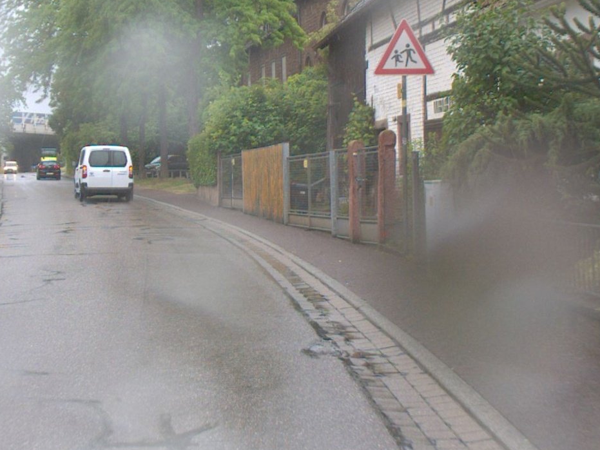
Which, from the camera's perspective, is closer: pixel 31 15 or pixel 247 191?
pixel 247 191

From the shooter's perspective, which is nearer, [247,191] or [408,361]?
[408,361]

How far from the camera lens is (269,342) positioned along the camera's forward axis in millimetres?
8419

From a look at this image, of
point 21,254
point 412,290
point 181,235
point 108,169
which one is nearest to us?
point 412,290

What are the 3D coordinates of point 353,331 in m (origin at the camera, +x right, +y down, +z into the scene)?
(0.46, 0.89, 9.26)

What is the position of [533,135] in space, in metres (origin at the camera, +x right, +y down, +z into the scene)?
(2.27, -0.83, 10.27)

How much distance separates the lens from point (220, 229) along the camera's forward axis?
2104cm

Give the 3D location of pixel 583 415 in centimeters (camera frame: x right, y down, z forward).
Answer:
(156, 100, 594)

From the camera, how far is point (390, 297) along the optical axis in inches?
419

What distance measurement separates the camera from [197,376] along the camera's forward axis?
23.3 ft

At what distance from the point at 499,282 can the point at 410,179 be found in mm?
4190

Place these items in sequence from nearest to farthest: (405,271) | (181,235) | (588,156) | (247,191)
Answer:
(588,156) → (405,271) → (181,235) → (247,191)

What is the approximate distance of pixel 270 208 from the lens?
78.3ft

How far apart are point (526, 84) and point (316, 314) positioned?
11.9 ft

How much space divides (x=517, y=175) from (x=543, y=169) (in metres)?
1.08

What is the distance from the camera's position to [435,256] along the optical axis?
11624mm

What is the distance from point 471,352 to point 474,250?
3456 millimetres

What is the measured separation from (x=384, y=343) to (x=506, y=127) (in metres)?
2.95

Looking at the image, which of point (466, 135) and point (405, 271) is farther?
point (405, 271)

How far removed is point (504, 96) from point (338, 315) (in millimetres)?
3418

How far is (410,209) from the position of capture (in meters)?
14.3

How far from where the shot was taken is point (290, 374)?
7316 mm

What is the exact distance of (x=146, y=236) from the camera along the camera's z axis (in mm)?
18968
